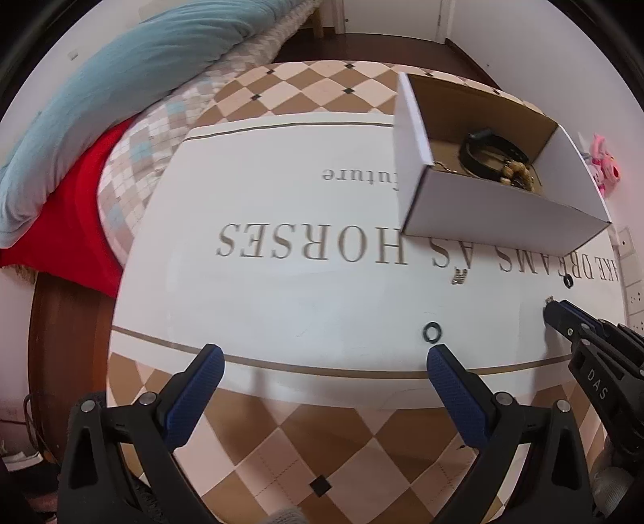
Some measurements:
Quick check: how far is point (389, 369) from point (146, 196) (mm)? 292
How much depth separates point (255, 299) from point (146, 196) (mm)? 52
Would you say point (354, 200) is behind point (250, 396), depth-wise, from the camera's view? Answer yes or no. Yes.
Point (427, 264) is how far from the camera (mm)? 163
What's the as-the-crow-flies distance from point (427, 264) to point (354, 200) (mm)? 73
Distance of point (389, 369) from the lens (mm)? 142
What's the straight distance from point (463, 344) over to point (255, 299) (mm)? 145
